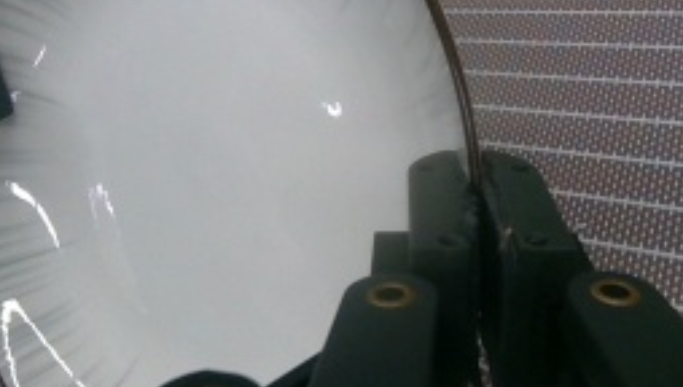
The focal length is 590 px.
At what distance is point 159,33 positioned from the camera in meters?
0.178

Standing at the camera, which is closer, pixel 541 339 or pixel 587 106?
pixel 541 339

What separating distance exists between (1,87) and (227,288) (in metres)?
0.093

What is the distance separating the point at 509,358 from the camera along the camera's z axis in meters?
0.077

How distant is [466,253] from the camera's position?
78 mm

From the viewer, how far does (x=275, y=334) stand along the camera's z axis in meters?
0.168

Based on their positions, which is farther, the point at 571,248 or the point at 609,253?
the point at 609,253

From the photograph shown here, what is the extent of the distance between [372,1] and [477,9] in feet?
0.285

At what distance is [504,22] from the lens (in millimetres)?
192

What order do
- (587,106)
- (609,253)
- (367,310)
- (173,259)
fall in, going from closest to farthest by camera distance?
(367,310) < (609,253) < (587,106) < (173,259)

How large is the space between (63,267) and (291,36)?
0.106 metres

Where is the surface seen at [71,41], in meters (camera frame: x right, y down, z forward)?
(-0.082, -0.047, 0.189)

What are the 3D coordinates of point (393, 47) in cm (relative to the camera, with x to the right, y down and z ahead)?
(1.2, -3.2, 12.8)

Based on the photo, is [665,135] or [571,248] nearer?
[571,248]

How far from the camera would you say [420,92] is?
12.6cm

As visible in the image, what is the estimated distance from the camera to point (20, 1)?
0.184 m

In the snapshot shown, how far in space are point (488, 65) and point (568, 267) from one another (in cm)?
12.7

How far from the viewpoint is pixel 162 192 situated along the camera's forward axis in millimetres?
186

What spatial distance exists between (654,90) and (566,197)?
4.2cm

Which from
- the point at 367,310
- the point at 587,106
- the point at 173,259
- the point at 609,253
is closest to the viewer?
the point at 367,310

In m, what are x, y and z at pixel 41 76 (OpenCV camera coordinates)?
(-0.093, -0.037, 0.192)

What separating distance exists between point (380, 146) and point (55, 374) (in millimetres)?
121

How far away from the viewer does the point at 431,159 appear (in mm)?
118
